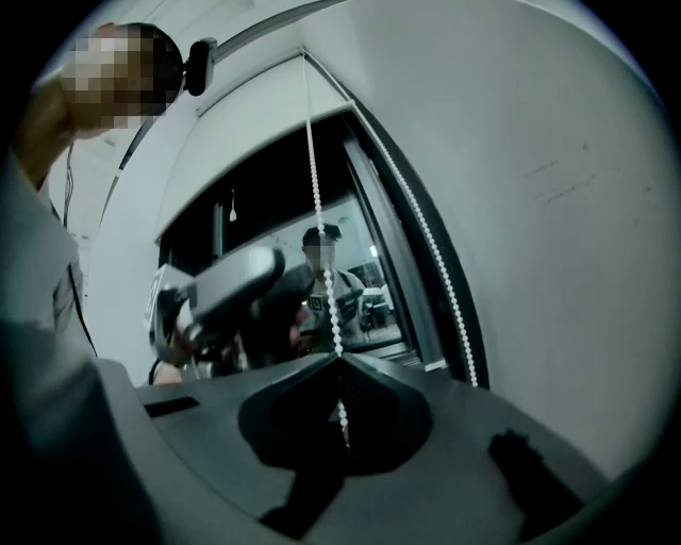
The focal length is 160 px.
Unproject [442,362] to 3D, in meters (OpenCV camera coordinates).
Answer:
(0.152, 0.138, 0.204)

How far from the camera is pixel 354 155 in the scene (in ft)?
0.947

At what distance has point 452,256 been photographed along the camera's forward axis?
189mm

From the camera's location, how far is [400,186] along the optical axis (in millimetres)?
221

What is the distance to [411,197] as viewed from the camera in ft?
0.703

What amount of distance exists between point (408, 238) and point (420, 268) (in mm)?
52

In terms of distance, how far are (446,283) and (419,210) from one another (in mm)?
109

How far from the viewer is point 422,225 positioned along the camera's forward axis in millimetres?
206

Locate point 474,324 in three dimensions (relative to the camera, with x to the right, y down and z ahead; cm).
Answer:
(17.2, 6.8, 17.1)

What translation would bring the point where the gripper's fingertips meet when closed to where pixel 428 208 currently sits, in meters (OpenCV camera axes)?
(0.129, -0.145, 0.099)

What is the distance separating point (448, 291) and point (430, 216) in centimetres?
10.5

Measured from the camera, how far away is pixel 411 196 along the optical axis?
0.703 feet

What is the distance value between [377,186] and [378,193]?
14mm

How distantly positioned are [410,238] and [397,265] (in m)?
0.049

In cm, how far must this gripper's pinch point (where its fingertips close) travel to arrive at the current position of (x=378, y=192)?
26.2

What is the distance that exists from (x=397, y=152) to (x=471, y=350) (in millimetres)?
323

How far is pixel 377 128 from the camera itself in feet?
0.796

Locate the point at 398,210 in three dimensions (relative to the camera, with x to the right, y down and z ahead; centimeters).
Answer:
(9.6, -10.6, 25.7)

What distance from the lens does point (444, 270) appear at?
0.632 feet

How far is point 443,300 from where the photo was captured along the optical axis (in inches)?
7.93
